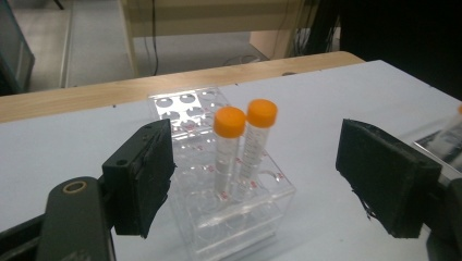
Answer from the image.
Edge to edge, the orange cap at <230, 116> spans 0.8 inches.
